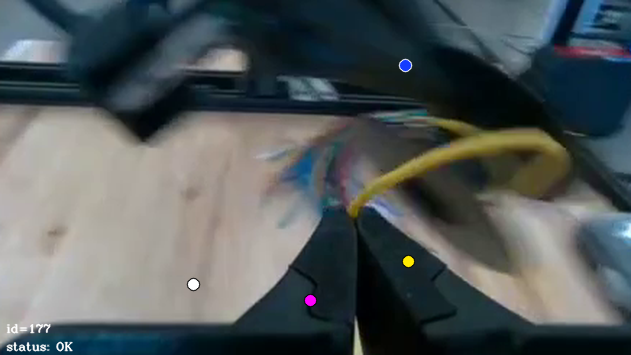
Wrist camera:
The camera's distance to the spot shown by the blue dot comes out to 14.3 centimetres.
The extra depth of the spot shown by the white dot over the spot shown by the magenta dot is 29.6 centimetres.
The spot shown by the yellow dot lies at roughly 7.7 centimetres from the camera.
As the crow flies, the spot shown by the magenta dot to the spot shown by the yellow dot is 2.1 centimetres.
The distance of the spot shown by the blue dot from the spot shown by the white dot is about 27.4 centimetres.
